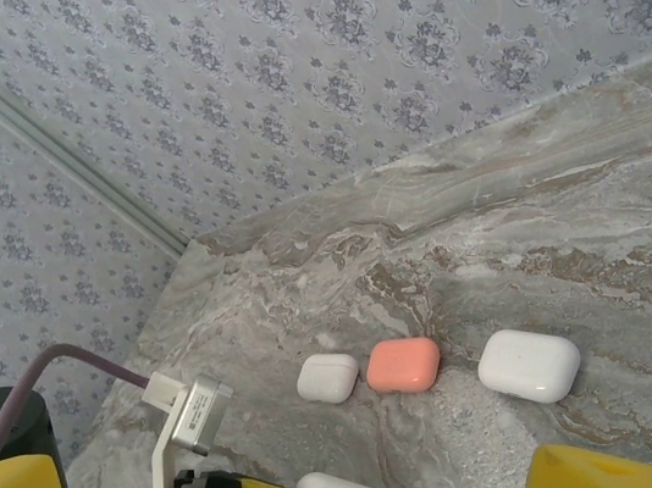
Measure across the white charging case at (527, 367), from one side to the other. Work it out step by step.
Real span ≈ 4.3 cm
Edges: (520, 397), (537, 333)
Span in pixels = √((537 - 520)² + (397 - 333)²) = 66 px
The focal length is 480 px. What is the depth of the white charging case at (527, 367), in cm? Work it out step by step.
Depth = focal length × real span / span in pixels = 480 × 4.3 / 66 = 31.3 cm
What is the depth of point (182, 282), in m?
0.813
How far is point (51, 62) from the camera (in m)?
0.668
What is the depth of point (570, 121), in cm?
42.5
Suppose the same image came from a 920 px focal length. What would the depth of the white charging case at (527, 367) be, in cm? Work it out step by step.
Depth = focal length × real span / span in pixels = 920 × 4.3 / 66 = 59.9 cm
